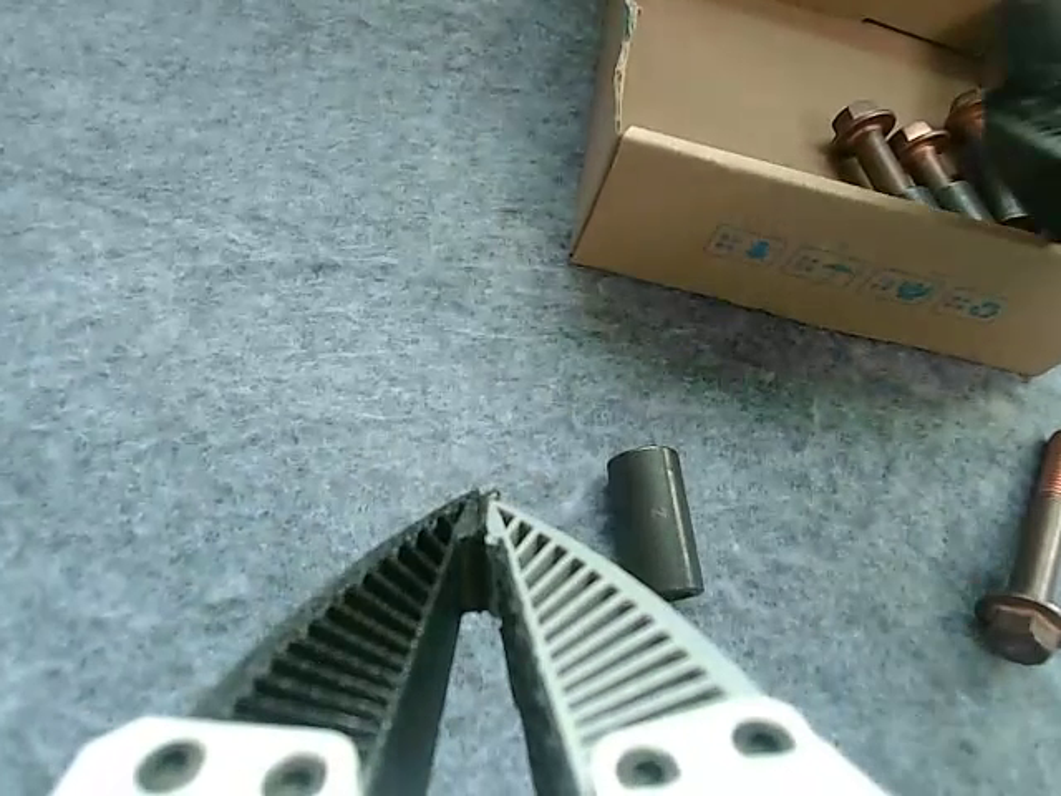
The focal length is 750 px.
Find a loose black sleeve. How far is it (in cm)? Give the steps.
Position in the image: (655, 523)
Endpoints: (611, 533), (689, 517)
Span in pixels = √((689 - 611)² + (533 - 517)²) = 80 px
Real span ≈ 1.9 cm
Distance from the camera = focal length × real span / span in pixels = 750 × 1.9 / 80 = 17.8 cm
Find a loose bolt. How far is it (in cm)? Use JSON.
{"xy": [1031, 572], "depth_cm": 18.9}
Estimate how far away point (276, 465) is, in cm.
17.9
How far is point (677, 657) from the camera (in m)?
0.091
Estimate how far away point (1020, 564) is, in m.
0.193
